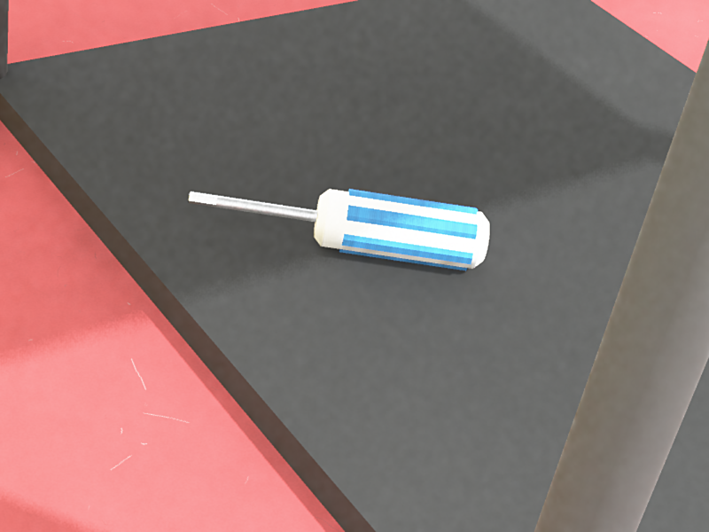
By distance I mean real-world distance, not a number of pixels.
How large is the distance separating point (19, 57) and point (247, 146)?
0.12 meters

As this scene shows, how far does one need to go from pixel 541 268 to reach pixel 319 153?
10.2cm

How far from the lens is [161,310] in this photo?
1.627 feet

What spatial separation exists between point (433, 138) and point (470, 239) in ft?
0.31

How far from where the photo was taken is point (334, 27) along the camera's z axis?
656 millimetres

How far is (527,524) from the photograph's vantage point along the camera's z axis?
0.43 m

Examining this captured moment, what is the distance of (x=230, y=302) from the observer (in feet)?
1.60

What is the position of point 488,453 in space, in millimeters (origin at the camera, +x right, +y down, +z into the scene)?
(42, 59, 449)

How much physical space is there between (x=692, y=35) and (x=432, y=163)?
23.0 cm

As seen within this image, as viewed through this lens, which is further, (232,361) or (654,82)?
(654,82)

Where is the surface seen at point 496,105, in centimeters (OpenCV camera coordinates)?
(6.2, -7.0, 62.3)

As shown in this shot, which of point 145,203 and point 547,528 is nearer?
point 547,528

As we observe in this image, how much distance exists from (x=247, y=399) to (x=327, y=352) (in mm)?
33

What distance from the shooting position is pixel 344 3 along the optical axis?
2.221ft

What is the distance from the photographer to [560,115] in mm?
626

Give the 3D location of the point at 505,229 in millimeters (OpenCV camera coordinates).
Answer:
(58, -14, 549)

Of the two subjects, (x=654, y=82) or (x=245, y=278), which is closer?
(x=245, y=278)

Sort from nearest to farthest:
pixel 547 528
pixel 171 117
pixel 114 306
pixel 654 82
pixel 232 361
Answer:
pixel 547 528, pixel 232 361, pixel 114 306, pixel 171 117, pixel 654 82

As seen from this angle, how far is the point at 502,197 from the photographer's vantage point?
567 mm

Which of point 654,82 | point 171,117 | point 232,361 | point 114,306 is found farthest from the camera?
point 654,82

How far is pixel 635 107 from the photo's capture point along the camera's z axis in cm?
64.3

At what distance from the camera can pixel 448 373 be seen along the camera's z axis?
1.564 ft

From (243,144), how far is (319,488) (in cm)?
17.7
